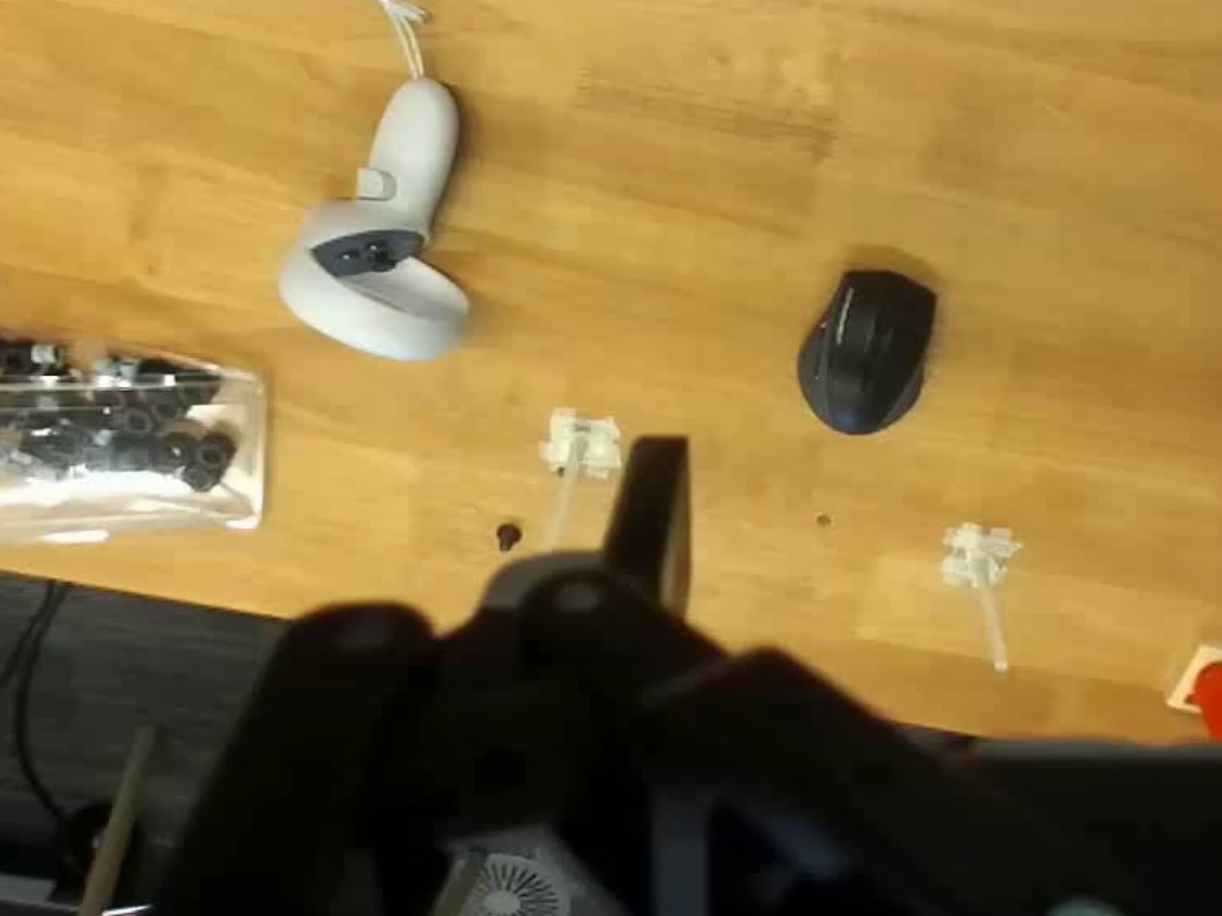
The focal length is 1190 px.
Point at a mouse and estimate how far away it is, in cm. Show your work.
Position in the image: (871, 337)
Endpoints: (848, 434), (879, 271)
Apparent size = sqrt((879 - 848)^2 + (434 - 271)^2) = 166 px
Real size ≈ 9.5 cm
Distance = focal length * real size / apparent size = 1190 * 9.5 / 166 = 68.1 cm
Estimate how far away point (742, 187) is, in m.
0.636
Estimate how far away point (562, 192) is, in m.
0.639
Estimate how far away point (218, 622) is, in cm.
185.1
